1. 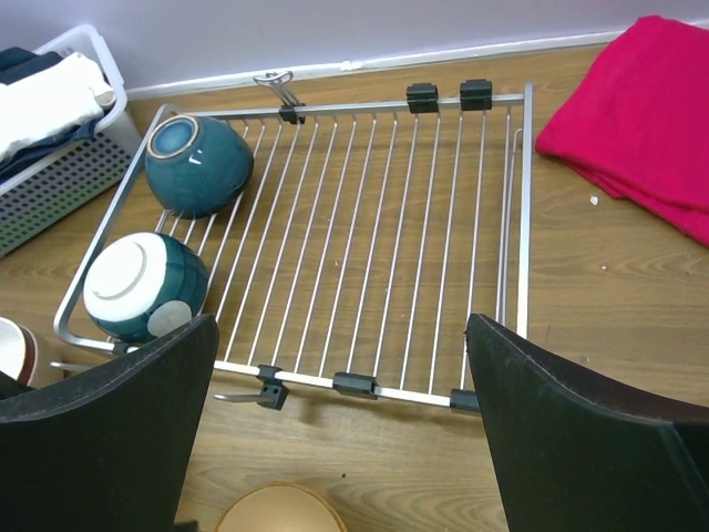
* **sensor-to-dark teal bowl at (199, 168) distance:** 0.448 metres
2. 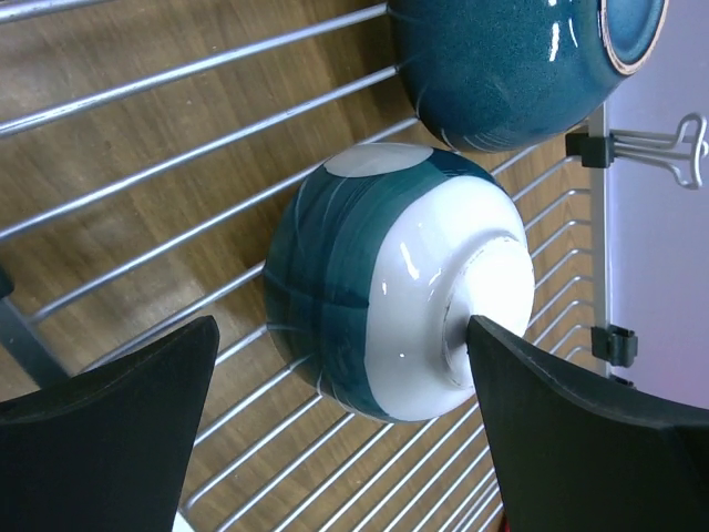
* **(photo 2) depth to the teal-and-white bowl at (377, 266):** 0.132 metres
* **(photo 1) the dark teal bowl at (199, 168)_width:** 0.113 metres
